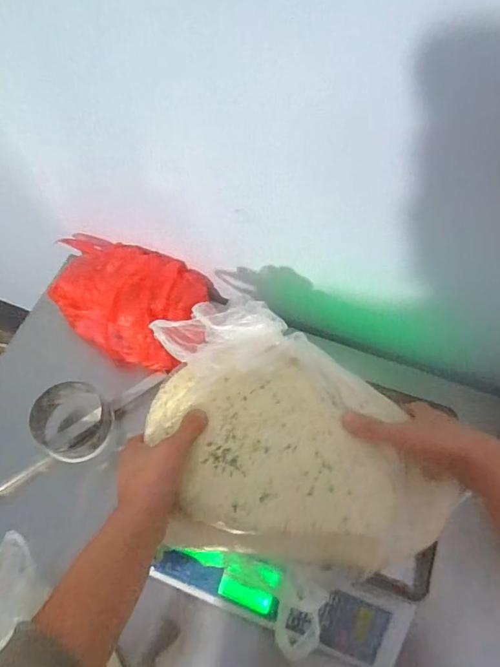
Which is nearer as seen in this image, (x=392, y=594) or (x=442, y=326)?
(x=392, y=594)

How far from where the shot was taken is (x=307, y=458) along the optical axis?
509 millimetres

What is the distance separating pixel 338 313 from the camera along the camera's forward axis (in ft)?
2.465

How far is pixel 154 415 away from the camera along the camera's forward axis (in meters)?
0.551

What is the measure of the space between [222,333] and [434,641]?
21.51 inches

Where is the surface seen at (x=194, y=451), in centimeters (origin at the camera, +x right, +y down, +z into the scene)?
(-5.8, 12.3, 52.0)

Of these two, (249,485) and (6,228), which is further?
(6,228)

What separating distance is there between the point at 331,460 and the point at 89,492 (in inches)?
18.50

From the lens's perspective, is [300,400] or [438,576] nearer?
[300,400]

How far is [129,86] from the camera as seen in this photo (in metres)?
1.450

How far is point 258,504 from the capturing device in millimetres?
493

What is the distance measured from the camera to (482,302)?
1.939 feet

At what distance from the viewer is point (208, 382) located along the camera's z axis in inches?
22.23

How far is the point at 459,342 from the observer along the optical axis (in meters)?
0.661

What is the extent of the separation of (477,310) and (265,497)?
34.3 cm

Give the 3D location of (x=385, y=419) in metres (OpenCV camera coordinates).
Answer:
(0.144, 0.091, 0.528)

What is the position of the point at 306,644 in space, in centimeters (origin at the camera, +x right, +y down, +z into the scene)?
(5.9, 32.2, 51.4)

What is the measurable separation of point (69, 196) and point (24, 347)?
2.990ft

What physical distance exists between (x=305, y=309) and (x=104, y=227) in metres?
1.045

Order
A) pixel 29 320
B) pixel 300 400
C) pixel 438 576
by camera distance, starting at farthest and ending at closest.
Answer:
pixel 29 320 > pixel 438 576 > pixel 300 400

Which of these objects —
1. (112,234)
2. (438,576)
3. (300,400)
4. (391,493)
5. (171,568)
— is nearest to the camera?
(391,493)

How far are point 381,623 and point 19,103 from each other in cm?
152.2

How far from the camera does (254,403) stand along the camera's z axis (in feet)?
1.772
